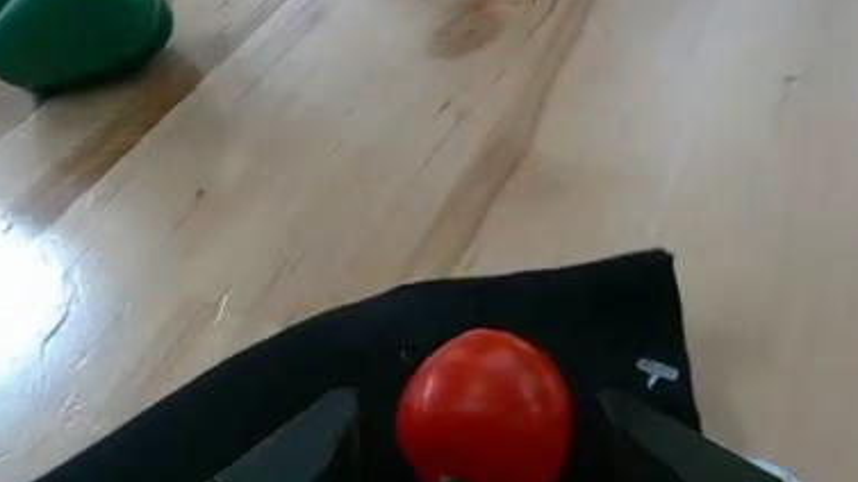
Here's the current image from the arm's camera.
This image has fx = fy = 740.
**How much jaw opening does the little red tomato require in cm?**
2.3 cm

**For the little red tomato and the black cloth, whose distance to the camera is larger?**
the black cloth

